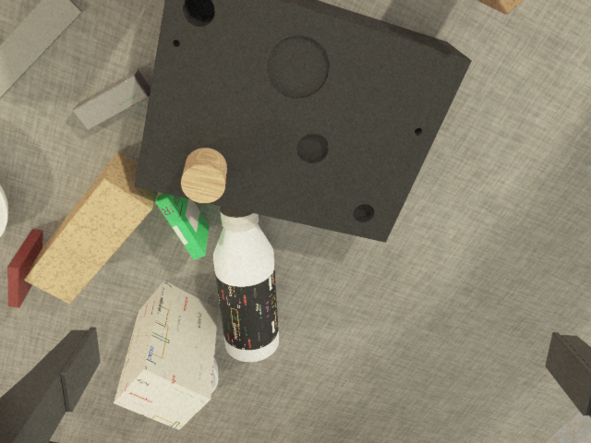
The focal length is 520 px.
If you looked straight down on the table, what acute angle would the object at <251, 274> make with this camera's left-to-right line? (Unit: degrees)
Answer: Approx. 88 degrees
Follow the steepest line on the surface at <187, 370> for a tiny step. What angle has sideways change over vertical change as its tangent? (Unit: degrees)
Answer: Approx. 0 degrees
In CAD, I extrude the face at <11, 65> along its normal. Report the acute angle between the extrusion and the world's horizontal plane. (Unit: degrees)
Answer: Approx. 90 degrees
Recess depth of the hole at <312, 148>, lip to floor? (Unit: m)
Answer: Approx. 0.007 m
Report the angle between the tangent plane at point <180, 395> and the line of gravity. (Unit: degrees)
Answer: Approx. 90 degrees
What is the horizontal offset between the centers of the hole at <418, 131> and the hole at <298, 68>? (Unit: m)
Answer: Approx. 0.096 m
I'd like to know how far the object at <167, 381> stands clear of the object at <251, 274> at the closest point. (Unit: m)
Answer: Approx. 0.006 m
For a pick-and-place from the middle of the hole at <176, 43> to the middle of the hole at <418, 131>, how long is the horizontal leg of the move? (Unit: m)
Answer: Approx. 0.171 m
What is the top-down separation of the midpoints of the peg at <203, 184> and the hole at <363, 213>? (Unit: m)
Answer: Approx. 0.122 m
